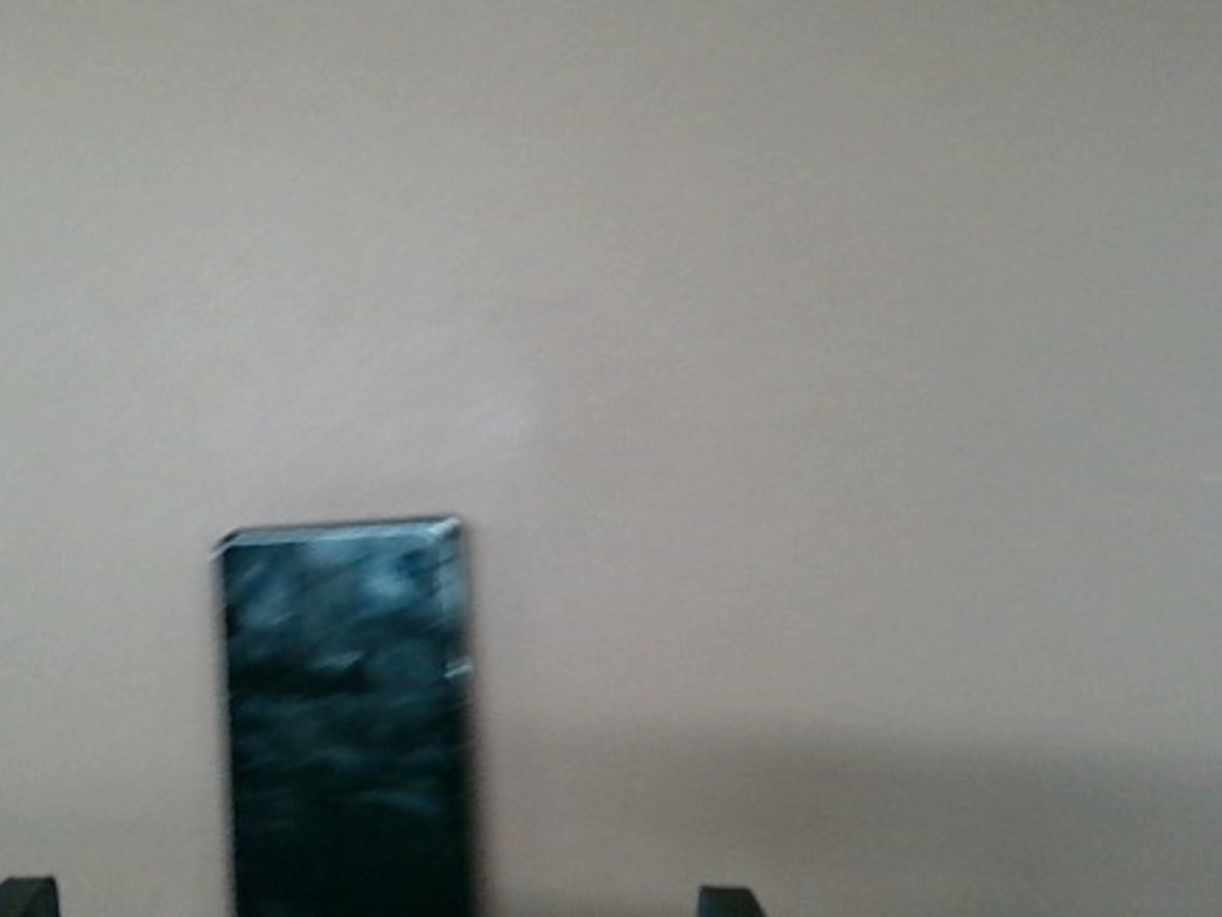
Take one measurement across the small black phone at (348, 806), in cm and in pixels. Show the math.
Actual size ≈ 7.1 cm
Edges: (231, 812), (471, 800)
Size in pixels = √((471 − 231)² + (812 − 800)²) = 240 px
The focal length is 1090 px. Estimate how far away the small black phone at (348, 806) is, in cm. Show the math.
Depth = focal length × actual size / size in pixels = 1090 × 7.1 / 240 = 32.2 cm
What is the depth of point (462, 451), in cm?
31.7
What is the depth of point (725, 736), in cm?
30.2
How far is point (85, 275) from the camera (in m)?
0.338
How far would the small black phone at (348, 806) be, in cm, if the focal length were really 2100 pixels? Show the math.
Depth = focal length × actual size / size in pixels = 2100 × 7.1 / 240 = 62.1 cm
